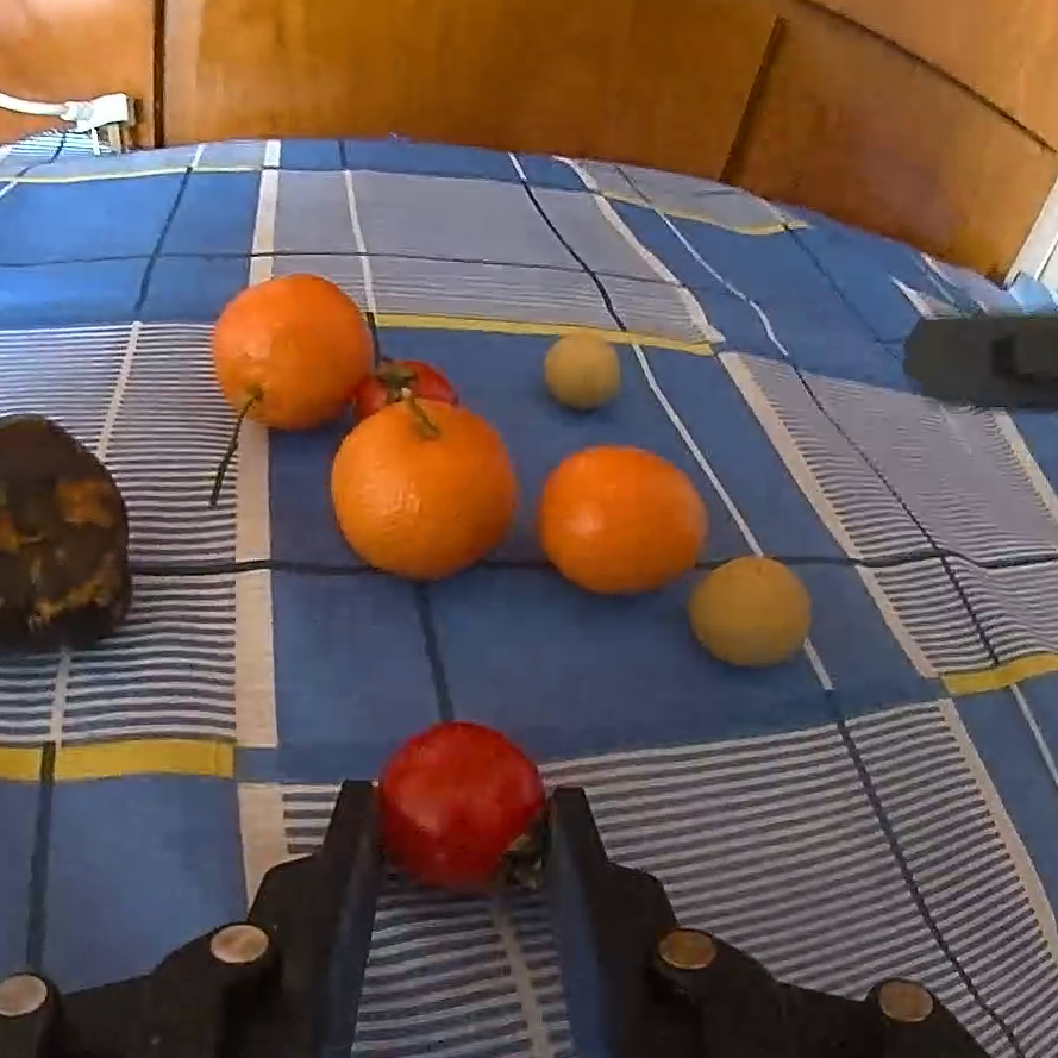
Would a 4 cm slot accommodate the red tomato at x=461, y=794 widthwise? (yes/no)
Yes.

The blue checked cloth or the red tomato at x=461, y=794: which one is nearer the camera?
The red tomato.

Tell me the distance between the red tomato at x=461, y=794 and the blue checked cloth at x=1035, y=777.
16.9 cm.

